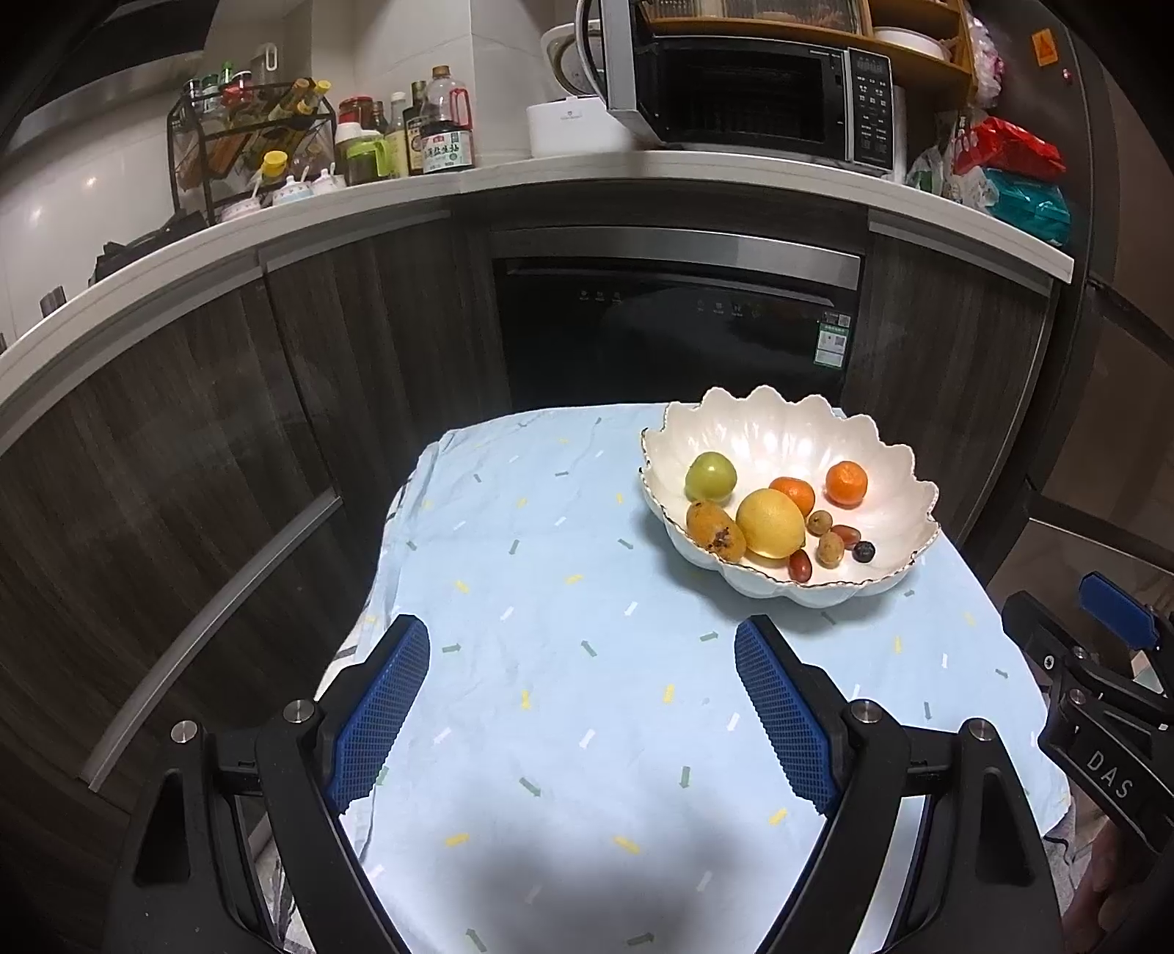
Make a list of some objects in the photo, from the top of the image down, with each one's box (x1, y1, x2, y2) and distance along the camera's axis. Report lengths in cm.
1. white scalloped bowl: [641, 386, 939, 608]; 46.5 cm
2. green round fruit: [685, 451, 737, 501]; 39.3 cm
3. orange tangerine: [825, 461, 868, 507]; 38.5 cm
4. orange tangerine: [769, 476, 815, 520]; 37.0 cm
5. yellow lemon: [736, 488, 806, 559]; 33.2 cm
6. brown spotted yellow fruit: [686, 500, 746, 563]; 33.4 cm
7. small brown longan: [806, 510, 834, 538]; 36.5 cm
8. small brown longan: [816, 531, 845, 569]; 33.4 cm

